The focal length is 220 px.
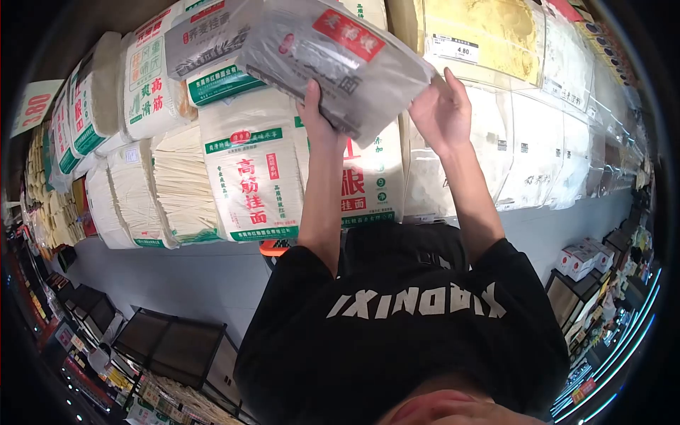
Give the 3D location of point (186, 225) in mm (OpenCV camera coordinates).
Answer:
(-466, 41, 563)

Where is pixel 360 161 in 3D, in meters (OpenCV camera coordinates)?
(0.052, -0.110, 0.467)

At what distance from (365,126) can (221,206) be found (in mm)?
417

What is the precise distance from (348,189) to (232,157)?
28.4 cm

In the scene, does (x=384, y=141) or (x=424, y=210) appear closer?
(x=384, y=141)

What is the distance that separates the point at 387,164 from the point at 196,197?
520 millimetres

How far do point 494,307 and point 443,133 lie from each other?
26.0cm

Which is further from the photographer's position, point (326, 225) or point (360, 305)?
point (326, 225)

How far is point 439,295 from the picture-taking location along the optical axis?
0.877ft

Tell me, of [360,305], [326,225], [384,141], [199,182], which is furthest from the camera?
[199,182]

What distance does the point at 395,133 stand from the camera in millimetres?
447

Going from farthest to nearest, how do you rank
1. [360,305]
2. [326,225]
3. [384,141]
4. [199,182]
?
[199,182], [384,141], [326,225], [360,305]

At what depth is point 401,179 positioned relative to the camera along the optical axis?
48.8 centimetres

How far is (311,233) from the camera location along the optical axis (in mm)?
377

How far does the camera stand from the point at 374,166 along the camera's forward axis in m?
0.47

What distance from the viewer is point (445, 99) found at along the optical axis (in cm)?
24.3

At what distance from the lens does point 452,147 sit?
0.27 meters

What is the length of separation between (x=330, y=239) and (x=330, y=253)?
31mm

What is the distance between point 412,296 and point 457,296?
6.6cm

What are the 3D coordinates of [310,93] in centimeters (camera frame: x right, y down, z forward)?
(-3.4, -15.5, 25.4)

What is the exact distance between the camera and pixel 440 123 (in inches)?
10.49

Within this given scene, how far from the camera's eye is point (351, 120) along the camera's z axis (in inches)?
11.19

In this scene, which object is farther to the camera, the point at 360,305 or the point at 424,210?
the point at 424,210
